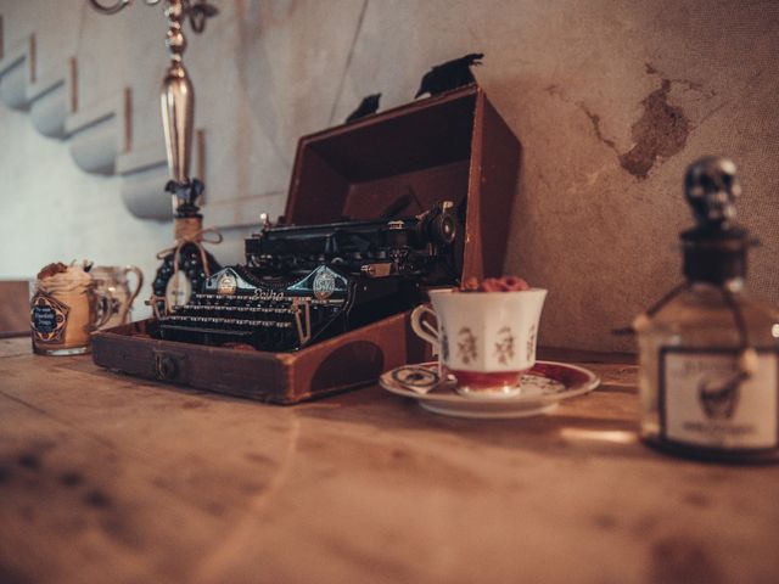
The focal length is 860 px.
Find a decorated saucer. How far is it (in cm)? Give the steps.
Position in the image: (517, 405)
Edge pixels: (381, 386), (598, 383)
Size in pixels = √((598 − 381)² + (386 − 383)²) = 217 px
Real size ≈ 14.5 cm
Depth = focal length × real size / size in pixels = 860 × 14.5 / 217 = 57.5 cm
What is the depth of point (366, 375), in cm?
63.5
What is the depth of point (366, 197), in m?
0.98
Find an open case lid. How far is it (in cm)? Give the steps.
Position in the image: (416, 170)
Edge pixels: (295, 166), (516, 175)
Size in pixels = √((516 − 295)² + (175 − 166)²) = 221 px
Real size ≈ 22.9 cm
Depth = focal length × real size / size in pixels = 860 × 22.9 / 221 = 89.1 cm
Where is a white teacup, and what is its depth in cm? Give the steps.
Position in the image: (483, 337)
Edge pixels: (412, 320), (534, 348)
Size in pixels = √((534 − 412)² + (348 − 320)²) = 125 px
Real size ≈ 8.1 cm
Depth = focal length × real size / size in pixels = 860 × 8.1 / 125 = 55.7 cm
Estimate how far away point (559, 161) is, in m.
0.84
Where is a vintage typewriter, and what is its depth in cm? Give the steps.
Position in the image: (320, 281)
Edge pixels: (155, 332), (461, 237)
Size in pixels = √((461 − 155)² + (332 − 237)²) = 320 px
Real size ≈ 27.0 cm
Depth = focal length × real size / size in pixels = 860 × 27.0 / 320 = 72.6 cm
